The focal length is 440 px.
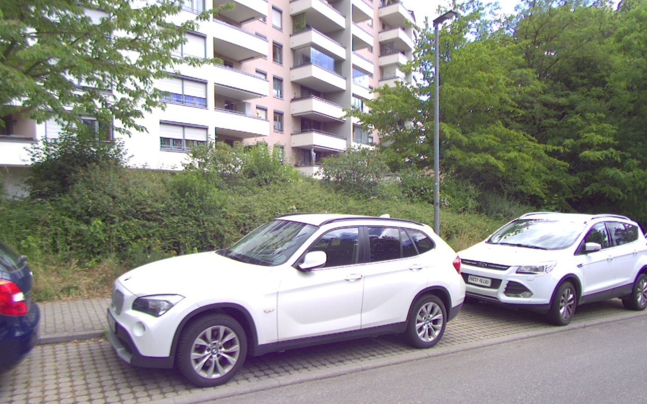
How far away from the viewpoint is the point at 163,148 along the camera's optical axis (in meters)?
25.1

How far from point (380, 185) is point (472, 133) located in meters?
4.46

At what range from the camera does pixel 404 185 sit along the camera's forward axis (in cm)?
1433

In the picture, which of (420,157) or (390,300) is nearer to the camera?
(390,300)

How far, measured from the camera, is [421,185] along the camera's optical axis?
575 inches

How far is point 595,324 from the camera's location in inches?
278

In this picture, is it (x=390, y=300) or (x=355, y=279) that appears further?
(x=390, y=300)

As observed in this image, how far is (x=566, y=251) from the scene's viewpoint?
720cm

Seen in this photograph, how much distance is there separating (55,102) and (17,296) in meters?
4.23

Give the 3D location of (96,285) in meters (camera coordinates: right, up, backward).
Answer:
(-3.76, -1.33, -6.86)

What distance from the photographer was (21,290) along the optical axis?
11.0 feet

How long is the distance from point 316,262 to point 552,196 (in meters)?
15.8

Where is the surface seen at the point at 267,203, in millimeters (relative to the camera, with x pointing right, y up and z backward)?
(-1303, -29, -9967)

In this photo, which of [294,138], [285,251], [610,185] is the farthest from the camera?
[294,138]

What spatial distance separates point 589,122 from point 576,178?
2227 mm

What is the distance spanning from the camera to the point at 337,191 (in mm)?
12045

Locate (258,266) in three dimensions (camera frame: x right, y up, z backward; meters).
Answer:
(-0.65, -0.62, -4.28)

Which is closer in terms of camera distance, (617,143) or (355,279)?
(355,279)

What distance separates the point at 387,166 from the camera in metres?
15.0

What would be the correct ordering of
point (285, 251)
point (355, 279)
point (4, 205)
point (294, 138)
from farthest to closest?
1. point (294, 138)
2. point (4, 205)
3. point (355, 279)
4. point (285, 251)

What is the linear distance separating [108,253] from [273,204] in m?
3.74

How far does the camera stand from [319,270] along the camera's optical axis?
14.8 ft

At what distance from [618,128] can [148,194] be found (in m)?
16.8
